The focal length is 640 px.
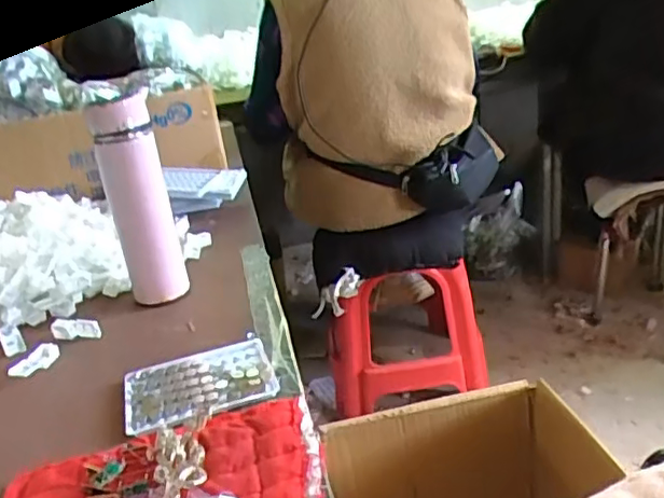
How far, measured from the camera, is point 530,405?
865 millimetres

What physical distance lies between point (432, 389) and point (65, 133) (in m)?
1.014

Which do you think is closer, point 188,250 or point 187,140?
point 188,250

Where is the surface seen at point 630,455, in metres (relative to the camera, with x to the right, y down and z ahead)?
(0.652, 0.451, 1.403)

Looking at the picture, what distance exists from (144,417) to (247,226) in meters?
0.441

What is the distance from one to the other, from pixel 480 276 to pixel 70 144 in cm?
142.5

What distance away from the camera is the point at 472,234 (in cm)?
216.3

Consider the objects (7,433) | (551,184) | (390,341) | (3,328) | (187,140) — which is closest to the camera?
(7,433)

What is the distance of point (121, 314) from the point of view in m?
0.734

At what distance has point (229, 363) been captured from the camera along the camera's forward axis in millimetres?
599

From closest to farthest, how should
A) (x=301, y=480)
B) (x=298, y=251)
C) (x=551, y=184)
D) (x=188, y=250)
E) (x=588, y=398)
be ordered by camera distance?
(x=301, y=480) → (x=188, y=250) → (x=588, y=398) → (x=551, y=184) → (x=298, y=251)

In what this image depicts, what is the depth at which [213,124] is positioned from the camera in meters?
1.093

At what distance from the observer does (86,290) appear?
0.790 m

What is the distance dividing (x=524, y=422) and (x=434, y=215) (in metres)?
0.618

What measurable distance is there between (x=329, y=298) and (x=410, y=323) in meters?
0.563

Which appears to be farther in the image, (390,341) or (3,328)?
(390,341)

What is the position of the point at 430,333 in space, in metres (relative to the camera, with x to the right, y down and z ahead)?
(0.287, 0.246, 1.868)

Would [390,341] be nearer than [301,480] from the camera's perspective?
No

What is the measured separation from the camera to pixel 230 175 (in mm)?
1026

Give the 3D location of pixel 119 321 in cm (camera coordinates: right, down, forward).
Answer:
(-24.0, 8.2, 72.3)

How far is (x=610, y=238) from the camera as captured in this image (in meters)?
1.657

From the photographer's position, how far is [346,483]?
881mm

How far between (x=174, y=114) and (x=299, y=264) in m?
1.519
